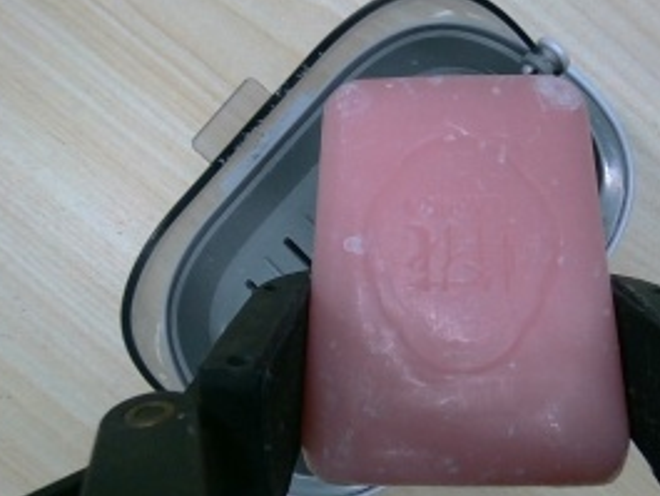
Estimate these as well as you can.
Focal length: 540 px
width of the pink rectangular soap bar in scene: 4.9 centimeters
